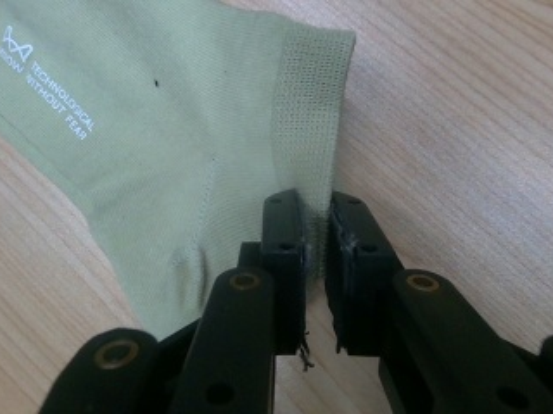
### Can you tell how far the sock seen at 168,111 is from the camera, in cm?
9.8 cm

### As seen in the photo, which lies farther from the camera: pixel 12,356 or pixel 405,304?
pixel 12,356

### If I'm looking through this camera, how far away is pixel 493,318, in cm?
11.2 cm

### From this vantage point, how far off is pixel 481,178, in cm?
11.4 cm

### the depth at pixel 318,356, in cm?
11.6 cm

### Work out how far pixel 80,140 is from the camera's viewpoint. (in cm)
10.1 cm

